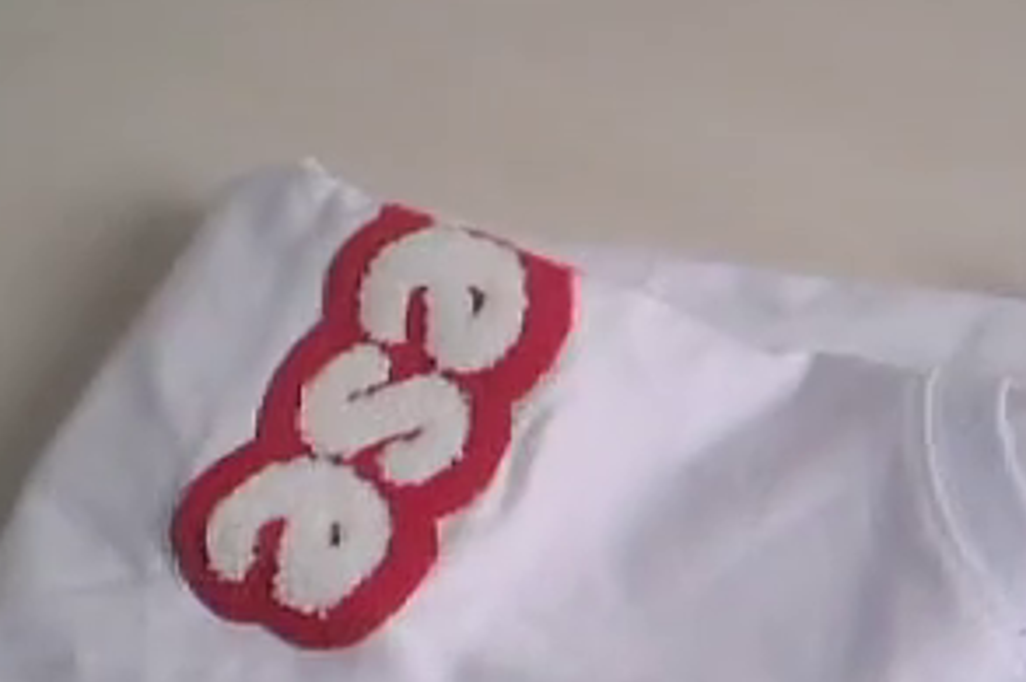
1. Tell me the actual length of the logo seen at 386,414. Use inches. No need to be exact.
approx. 4 inches
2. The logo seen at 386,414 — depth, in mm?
approx. 422 millimeters
